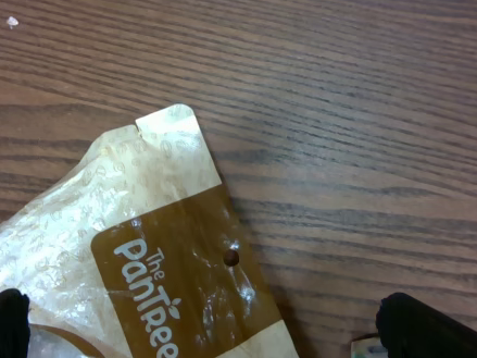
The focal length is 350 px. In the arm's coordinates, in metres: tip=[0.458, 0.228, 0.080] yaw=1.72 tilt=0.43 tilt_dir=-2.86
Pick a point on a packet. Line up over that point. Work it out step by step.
Packet: pixel (122, 251)
Going straight down, the gripper lands at: (223, 256)
Offset right in the image ~ -0.044 m
Offset up in the image ~ 0.004 m
Image right, in the arm's axes = (cos(yaw), sin(yaw)) = (cos(1.72), sin(1.72)) = (-0.149, 0.989)
Image up, in the arm's axes = (-sin(yaw), cos(yaw)) = (-0.989, -0.149)
Move = offset right * image right + offset up * image up = -0.044 * (-0.149, 0.989) + 0.004 * (-0.989, -0.149) = (0.003, -0.044) m
Goal = tip + move = (0.458, 0.228) + (0.003, -0.044) = (0.461, 0.184) m
Distance to move = sqrt(0.003**2 + (-0.044)**2) = 0.044 m
Lined up to begin with (within 0.02 m)? 0.044 >= 0.02, so no
